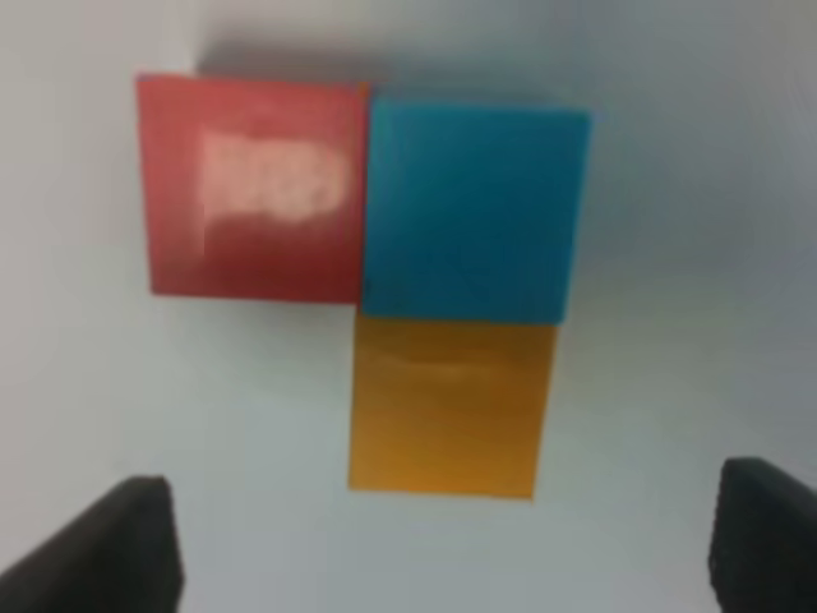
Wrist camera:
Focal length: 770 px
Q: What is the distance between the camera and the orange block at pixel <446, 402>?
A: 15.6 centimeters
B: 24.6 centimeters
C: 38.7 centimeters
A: A
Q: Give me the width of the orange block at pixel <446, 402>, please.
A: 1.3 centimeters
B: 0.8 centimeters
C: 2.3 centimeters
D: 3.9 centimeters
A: D
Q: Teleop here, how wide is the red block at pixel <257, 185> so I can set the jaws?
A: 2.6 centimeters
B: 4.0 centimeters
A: B
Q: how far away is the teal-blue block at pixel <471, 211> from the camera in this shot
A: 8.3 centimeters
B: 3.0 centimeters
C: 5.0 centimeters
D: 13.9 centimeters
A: D
